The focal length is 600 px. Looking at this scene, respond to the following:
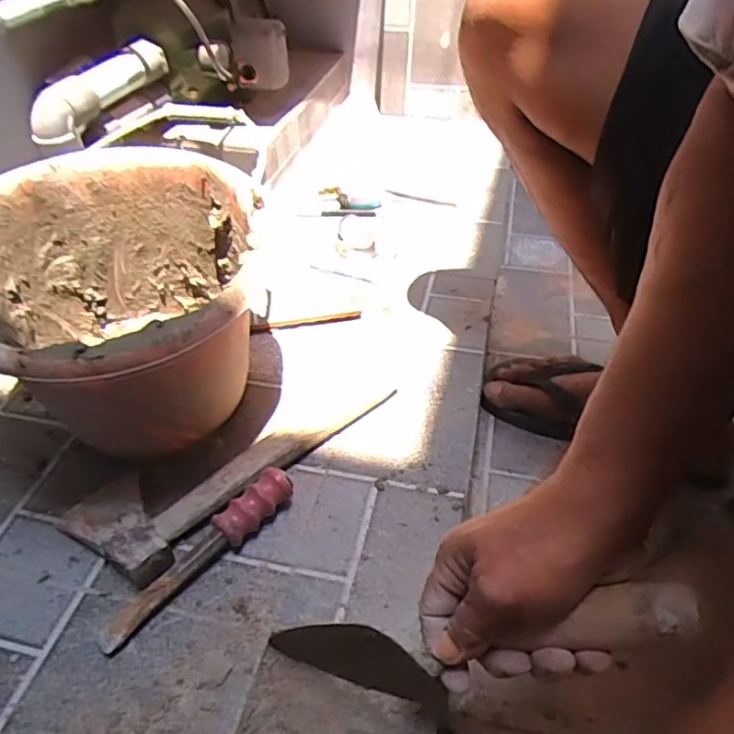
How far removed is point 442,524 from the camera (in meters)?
0.517

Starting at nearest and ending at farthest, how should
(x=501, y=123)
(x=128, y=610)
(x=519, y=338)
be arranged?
(x=128, y=610)
(x=501, y=123)
(x=519, y=338)

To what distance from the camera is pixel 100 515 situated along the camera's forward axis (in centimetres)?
51.4

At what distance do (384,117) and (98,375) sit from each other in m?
1.025

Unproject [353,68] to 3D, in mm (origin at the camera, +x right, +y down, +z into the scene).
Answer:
(-28, -623, 1259)

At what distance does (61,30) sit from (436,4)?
2.309 ft

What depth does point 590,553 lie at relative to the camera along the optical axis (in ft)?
1.041

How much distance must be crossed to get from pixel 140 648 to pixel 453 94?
1.121m

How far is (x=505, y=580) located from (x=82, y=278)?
52.4 cm

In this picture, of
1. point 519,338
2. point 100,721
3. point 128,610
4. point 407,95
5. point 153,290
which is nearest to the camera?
point 100,721

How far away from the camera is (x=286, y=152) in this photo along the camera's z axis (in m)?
1.032

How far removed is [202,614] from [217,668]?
0.144 ft

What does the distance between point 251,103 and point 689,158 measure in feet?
2.879

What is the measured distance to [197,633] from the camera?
451 millimetres

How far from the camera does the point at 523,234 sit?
39.45 inches

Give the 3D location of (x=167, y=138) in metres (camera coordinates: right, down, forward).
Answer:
(-0.306, -0.351, 0.926)

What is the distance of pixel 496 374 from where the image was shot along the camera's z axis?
2.367 feet

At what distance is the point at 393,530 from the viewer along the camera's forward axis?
51.2 cm

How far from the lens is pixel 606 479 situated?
1.047ft

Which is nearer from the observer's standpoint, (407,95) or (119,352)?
(119,352)

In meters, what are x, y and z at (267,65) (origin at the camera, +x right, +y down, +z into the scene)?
(-0.162, -0.489, 0.978)

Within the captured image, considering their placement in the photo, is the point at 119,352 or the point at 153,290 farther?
the point at 153,290

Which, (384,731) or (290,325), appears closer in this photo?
(384,731)
